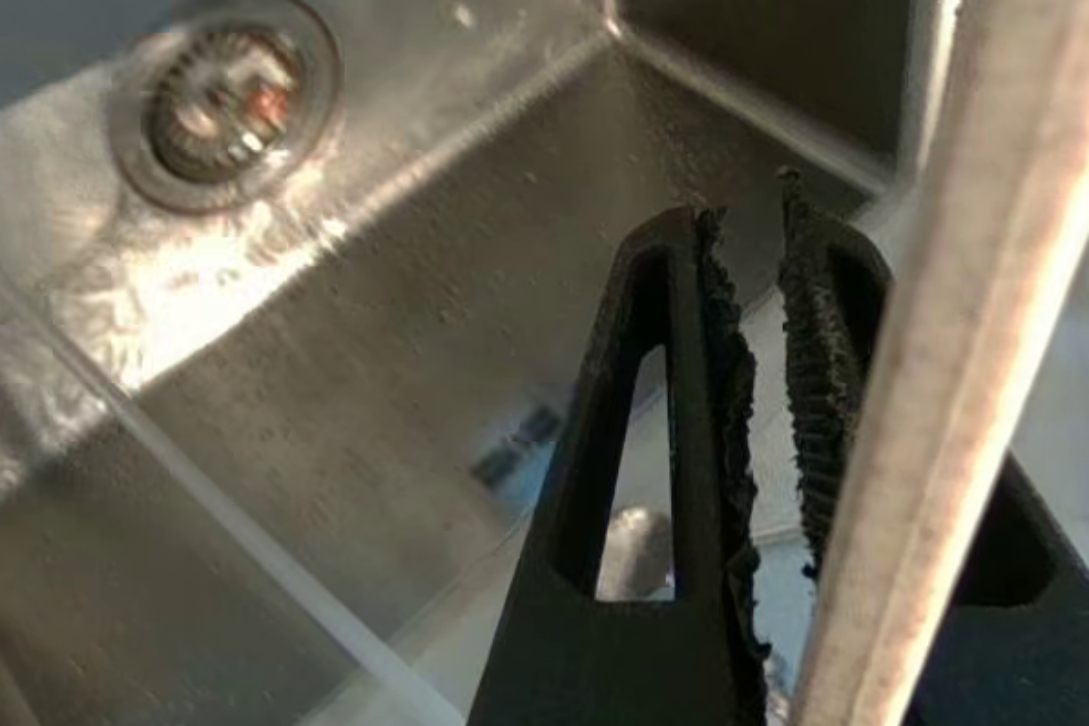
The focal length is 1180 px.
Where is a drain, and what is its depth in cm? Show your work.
Location: (227, 82)
Edge pixels: (128, 176), (317, 18)
Size in the image = sqrt((317 - 128)^2 + (176 - 18)^2) = 246 px
True size: about 11.4 cm
Depth = focal length * true size / size in the image = 1180 * 11.4 / 246 = 54.7 cm
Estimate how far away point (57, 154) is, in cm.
50.1
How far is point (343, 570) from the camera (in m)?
0.533
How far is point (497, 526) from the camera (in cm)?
54.4
